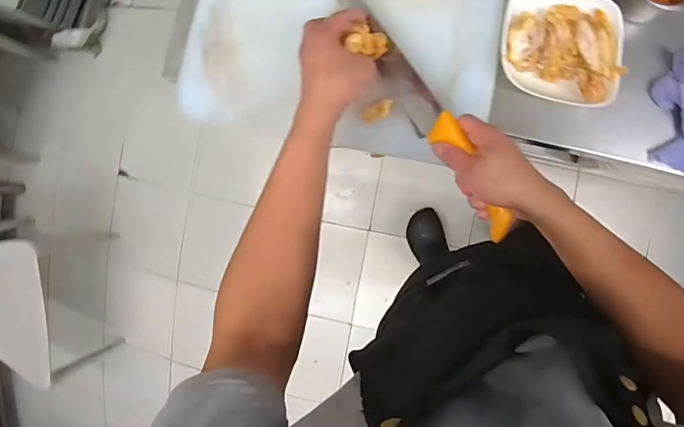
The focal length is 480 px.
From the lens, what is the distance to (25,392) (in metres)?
1.59

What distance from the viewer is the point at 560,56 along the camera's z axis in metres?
0.51

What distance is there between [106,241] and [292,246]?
4.526 ft

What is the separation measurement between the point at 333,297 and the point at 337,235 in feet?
0.61

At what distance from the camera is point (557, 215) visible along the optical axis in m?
0.40

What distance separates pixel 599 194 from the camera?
1.31 m

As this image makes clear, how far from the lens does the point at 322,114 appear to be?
42.9 centimetres

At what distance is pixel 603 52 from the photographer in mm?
478

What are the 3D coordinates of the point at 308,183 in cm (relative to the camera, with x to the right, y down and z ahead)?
(-3.0, -2.7, 42.6)

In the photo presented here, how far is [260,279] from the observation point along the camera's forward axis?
0.40m

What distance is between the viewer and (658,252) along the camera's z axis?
127.7 cm

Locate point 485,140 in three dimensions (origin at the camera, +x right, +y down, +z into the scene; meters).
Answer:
(0.141, -0.072, 0.450)

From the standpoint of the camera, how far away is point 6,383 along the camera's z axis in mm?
1542

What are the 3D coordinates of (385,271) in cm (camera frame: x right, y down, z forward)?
(13.1, 17.6, 142.8)
